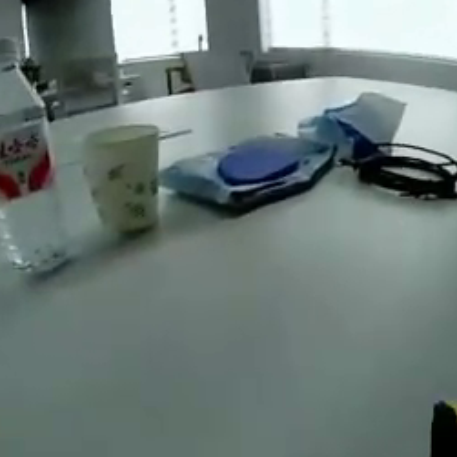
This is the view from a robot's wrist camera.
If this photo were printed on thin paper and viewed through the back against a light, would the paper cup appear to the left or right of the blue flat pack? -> right
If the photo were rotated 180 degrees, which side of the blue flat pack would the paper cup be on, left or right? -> right
